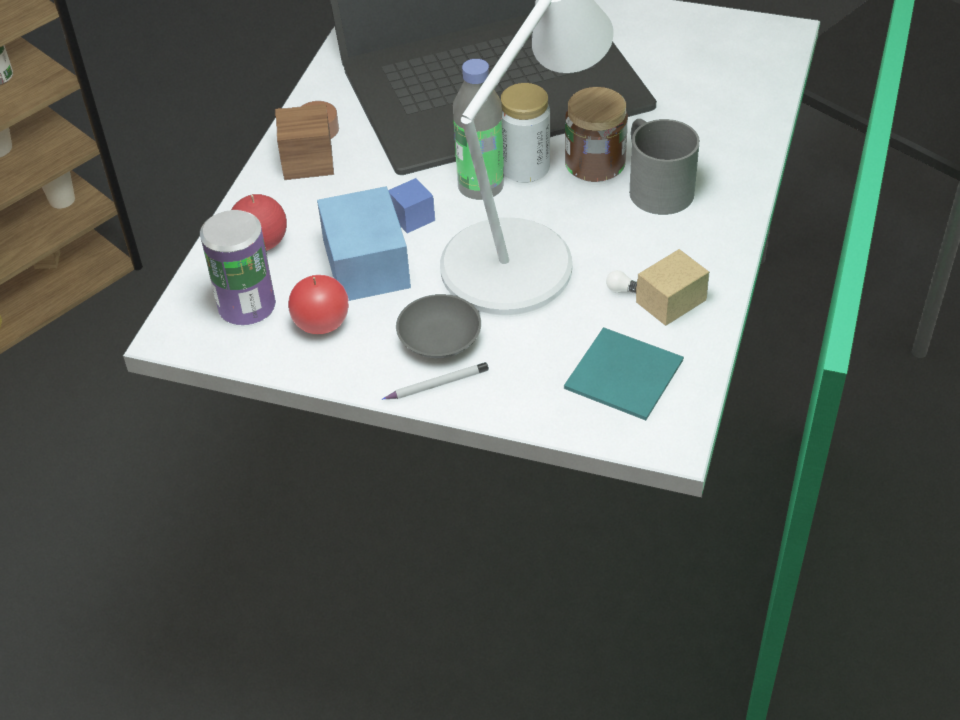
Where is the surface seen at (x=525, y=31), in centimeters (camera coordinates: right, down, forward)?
(4.6, -33.3, 143.9)

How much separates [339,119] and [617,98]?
1.235 feet

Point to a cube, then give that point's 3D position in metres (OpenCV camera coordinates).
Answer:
[304,142], at (-0.214, -0.265, 1.726)

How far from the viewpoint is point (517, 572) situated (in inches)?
94.44

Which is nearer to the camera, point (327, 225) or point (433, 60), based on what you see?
point (327, 225)

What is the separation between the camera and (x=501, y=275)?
63.46 inches

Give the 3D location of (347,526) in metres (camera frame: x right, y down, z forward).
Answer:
(-0.231, 0.291, 2.475)

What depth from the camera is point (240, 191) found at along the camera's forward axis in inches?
69.06

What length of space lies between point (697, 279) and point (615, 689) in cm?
91.8

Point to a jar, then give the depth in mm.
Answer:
[596,134], 1684 mm

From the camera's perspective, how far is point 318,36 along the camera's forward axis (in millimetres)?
3472

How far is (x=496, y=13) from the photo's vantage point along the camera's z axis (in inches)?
76.31

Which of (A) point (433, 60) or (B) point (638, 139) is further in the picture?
(A) point (433, 60)

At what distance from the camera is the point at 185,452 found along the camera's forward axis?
2.600 meters

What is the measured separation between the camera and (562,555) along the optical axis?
2.419 m

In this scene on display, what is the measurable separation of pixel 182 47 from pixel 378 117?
1799mm

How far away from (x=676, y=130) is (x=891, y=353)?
1.180 metres

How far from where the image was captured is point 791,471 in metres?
2.523

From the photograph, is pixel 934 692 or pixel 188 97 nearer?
pixel 934 692
